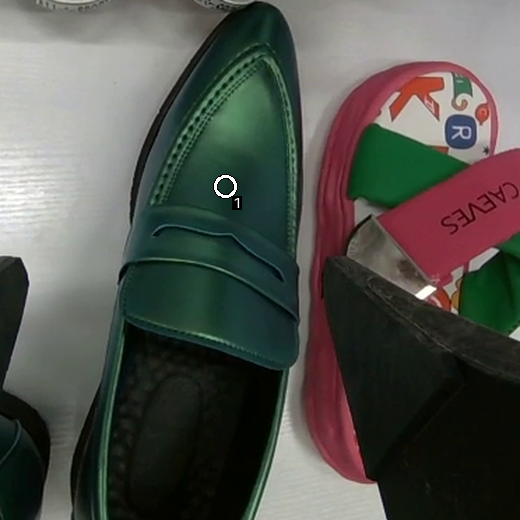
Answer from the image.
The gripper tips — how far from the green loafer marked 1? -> It measures 12.2 centimeters.
